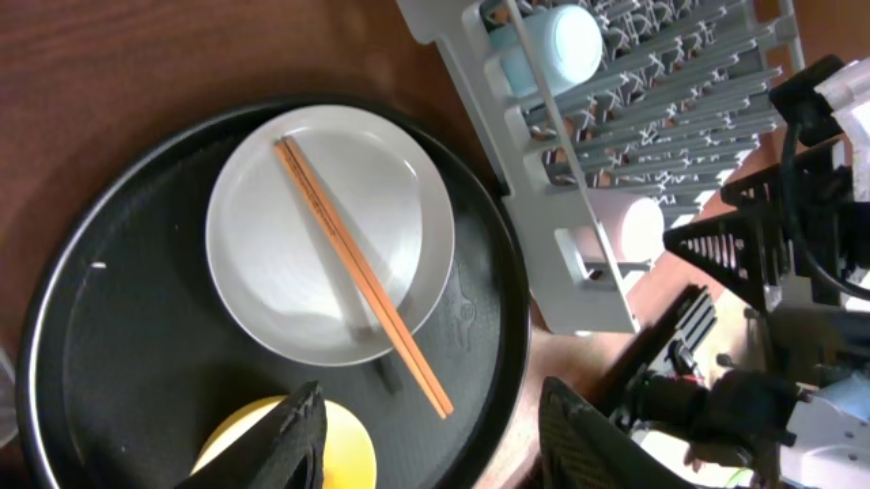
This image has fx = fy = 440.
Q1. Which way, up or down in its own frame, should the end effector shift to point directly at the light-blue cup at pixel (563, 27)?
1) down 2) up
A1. 2

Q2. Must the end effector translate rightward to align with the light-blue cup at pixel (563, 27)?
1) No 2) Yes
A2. 2

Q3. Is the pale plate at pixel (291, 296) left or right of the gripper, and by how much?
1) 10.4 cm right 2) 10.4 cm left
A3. 2

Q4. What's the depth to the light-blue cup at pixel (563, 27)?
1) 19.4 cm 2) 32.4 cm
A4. 2

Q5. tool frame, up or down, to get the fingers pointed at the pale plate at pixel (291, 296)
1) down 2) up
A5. 1

